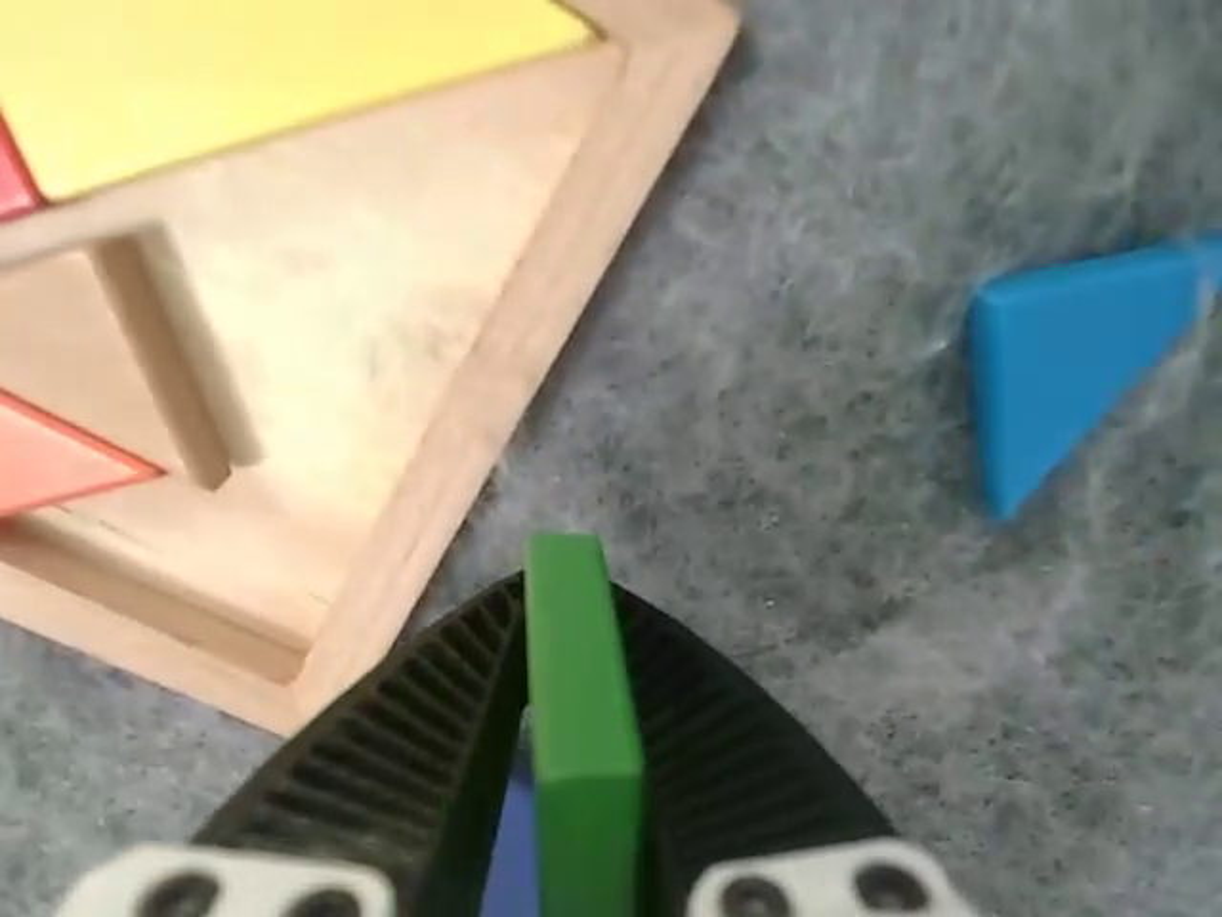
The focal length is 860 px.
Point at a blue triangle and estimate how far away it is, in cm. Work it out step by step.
Location: (1060, 373)
Endpoints: (1002, 275), (1124, 391)
Span in pixels = √((1124 − 1002)² + (391 − 275)²) = 168 px
True span ≈ 2.3 cm
Depth = focal length × true span ÷ span in pixels = 860 × 2.3 ÷ 168 = 11.8 cm
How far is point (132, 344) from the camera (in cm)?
11.7
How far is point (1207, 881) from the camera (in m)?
0.165
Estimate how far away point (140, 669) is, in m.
0.136
